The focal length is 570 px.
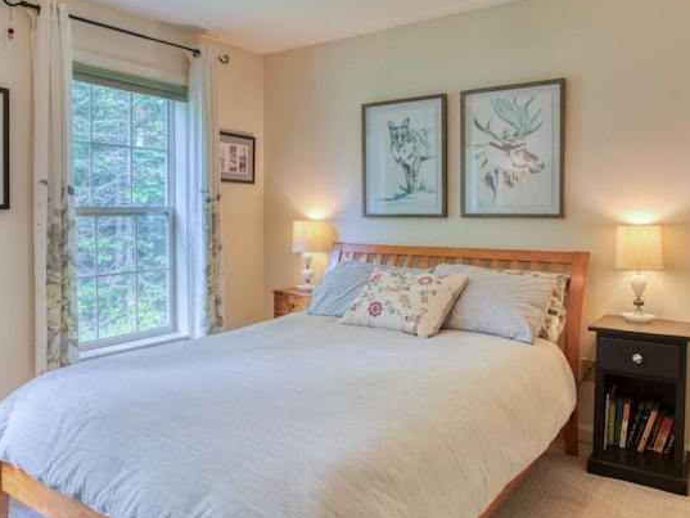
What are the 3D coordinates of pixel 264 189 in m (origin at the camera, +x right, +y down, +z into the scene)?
(-0.65, -0.56, 4.56)

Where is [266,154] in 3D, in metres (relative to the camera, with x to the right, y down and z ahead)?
(-0.62, -0.83, 4.54)

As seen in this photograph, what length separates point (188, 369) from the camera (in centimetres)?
220

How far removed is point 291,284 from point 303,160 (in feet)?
3.16

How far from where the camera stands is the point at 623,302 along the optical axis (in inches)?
123

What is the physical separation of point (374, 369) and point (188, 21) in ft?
8.92

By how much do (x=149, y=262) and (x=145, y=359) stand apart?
1598 millimetres

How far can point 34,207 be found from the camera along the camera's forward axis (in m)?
3.00

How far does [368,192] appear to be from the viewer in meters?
4.00

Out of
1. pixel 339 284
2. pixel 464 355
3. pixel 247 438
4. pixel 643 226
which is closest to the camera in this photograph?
pixel 247 438

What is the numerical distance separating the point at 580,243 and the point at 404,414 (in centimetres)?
194

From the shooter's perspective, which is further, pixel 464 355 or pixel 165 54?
pixel 165 54

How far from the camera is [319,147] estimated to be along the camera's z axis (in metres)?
4.25

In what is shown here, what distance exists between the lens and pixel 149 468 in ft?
4.97

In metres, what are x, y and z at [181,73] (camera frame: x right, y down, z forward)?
(-1.11, -1.25, 3.85)

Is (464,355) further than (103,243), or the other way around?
(103,243)

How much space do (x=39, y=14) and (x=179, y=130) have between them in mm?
1094

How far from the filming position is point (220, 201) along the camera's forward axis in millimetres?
4009

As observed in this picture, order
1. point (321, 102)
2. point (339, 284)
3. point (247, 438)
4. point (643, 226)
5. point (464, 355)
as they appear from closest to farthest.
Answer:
point (247, 438), point (464, 355), point (643, 226), point (339, 284), point (321, 102)

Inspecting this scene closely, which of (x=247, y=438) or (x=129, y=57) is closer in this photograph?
(x=247, y=438)

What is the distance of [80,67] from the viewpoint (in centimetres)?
325

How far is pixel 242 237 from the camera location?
440cm

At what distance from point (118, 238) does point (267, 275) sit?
4.27 ft
